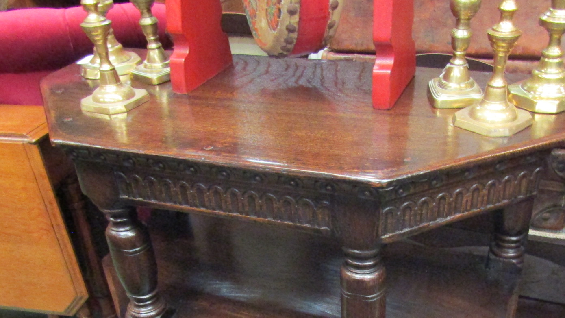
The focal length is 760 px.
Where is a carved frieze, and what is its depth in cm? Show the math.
Pixel: (318, 193)
Endpoints: (78, 166), (535, 193)
Apparent span = sqrt((535 - 78)^2 + (193 - 166)^2) = 458 px
Actual span ≈ 70.4 cm
Distance from the camera = focal length * actual span / apparent span = 760 * 70.4 / 458 = 116.8 cm
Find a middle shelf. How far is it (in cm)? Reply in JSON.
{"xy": [299, 309], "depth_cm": 144.8}
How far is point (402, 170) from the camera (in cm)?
106.9
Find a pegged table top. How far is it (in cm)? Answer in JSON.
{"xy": [300, 122], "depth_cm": 123.7}
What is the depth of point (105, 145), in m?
1.182
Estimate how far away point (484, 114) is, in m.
1.172
